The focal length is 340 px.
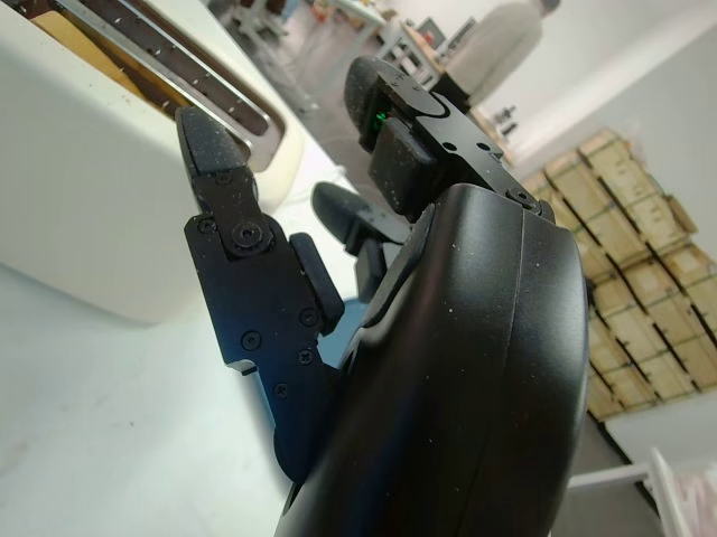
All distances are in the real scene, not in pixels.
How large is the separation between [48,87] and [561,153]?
3.595m

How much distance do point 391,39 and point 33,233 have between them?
3.367 m

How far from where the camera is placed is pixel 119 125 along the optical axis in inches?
5.64

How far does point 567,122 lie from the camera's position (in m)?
2.929

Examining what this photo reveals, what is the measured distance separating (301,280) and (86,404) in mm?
223

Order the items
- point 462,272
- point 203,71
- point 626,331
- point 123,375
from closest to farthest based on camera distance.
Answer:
point 462,272 < point 203,71 < point 123,375 < point 626,331

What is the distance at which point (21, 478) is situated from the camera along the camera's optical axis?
0.574 ft

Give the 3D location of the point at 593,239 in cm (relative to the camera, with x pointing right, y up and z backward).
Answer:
(209.1, 19.4, -284.5)

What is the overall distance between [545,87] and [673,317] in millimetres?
2276

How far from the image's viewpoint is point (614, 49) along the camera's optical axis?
9.029ft

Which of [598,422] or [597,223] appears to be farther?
[598,422]

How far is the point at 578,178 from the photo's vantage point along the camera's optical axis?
2733mm

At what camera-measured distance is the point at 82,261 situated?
0.661ft

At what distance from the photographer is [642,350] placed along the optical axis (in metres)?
2.913

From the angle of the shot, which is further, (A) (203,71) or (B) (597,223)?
(B) (597,223)

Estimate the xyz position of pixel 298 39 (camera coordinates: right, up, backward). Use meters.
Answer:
(-0.460, 2.117, -3.177)

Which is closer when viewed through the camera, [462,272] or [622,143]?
[462,272]

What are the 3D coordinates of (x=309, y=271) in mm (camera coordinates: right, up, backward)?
(-9, -2, -79)

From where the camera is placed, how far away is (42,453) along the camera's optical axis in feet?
0.610

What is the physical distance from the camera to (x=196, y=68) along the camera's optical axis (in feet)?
0.655

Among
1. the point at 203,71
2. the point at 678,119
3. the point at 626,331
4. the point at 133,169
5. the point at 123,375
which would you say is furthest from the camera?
the point at 626,331

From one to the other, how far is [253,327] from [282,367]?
0.034 ft

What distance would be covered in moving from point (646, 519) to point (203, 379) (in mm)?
4188
